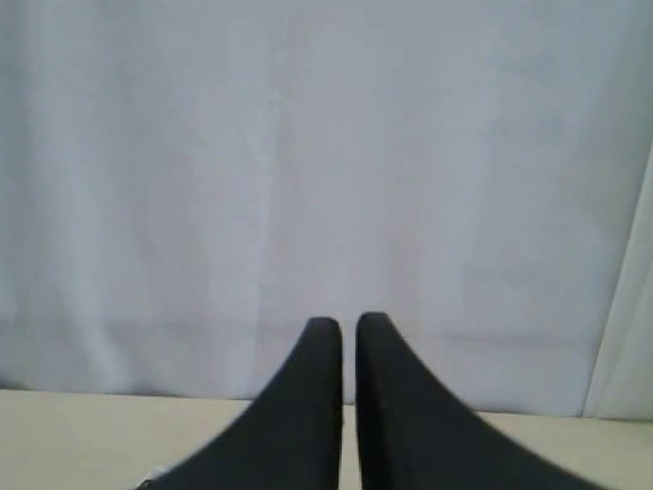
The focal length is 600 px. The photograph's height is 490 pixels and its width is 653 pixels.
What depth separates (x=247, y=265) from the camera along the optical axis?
2.724 ft

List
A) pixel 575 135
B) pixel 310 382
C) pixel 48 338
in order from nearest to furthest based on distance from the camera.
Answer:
1. pixel 310 382
2. pixel 575 135
3. pixel 48 338

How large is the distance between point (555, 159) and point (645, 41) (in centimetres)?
16.6

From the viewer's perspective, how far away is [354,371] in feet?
0.388

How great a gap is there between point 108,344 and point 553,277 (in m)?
0.634

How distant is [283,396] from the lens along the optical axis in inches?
3.31

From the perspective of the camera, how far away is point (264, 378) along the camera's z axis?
2.910 ft

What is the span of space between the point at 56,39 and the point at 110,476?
0.537 meters

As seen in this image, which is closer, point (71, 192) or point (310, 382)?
point (310, 382)

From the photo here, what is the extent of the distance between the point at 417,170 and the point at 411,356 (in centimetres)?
69.3

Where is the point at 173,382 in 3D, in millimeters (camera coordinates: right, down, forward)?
(-227, 203, 900)

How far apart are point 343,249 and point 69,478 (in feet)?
1.409

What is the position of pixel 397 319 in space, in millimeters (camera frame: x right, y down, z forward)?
(98, 103, 841)

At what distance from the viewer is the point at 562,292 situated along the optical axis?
0.811 metres

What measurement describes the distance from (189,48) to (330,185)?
0.809ft

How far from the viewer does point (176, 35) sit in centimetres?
73.5

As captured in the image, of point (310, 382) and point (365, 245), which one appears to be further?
point (365, 245)

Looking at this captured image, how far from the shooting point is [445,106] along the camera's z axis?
0.741 metres

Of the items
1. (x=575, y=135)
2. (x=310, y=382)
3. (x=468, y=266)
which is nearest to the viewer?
(x=310, y=382)

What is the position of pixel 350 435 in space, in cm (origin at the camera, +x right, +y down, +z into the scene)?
(3.2, 25.3, 81.1)

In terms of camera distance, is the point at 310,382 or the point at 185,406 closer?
the point at 310,382

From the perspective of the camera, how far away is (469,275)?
0.812 meters

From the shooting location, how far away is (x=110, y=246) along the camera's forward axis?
835mm
